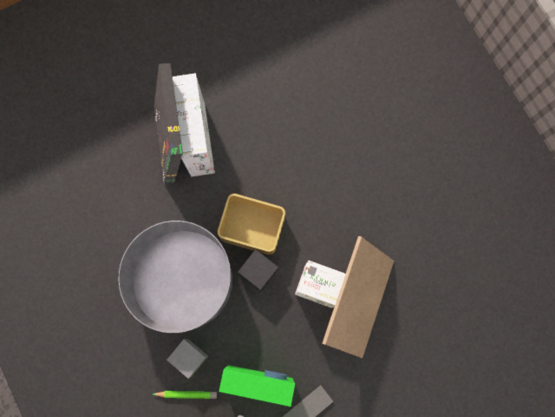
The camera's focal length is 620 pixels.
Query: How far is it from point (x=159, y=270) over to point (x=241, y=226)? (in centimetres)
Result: 14 cm.
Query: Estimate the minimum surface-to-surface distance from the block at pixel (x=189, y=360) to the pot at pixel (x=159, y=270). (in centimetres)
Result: 1 cm.
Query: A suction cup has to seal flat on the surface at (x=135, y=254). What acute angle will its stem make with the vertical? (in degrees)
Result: 88 deg.
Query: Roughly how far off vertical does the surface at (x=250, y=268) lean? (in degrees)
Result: 90 deg.
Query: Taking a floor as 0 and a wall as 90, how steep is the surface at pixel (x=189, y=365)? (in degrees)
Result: 0 deg.
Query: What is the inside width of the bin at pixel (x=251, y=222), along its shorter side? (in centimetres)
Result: 6 cm.
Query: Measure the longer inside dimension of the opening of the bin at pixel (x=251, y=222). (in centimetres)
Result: 8 cm.
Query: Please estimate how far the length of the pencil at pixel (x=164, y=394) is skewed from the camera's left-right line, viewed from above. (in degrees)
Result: 1 deg.
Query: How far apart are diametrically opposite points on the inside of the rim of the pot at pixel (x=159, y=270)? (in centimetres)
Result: 15 cm.
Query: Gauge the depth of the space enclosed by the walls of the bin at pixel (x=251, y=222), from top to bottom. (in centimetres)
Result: 4 cm.
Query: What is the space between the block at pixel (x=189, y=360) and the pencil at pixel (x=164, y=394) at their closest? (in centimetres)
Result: 2 cm.
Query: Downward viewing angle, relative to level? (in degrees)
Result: 79 deg.
